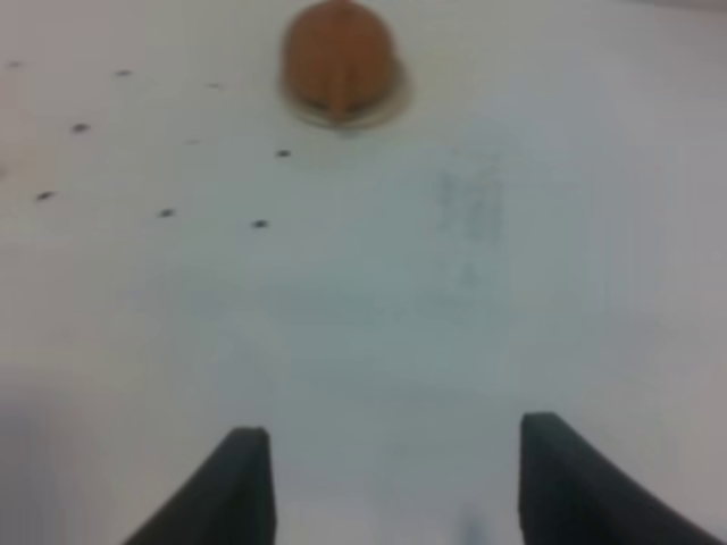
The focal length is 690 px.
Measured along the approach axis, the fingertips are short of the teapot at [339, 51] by 43 centimetres.
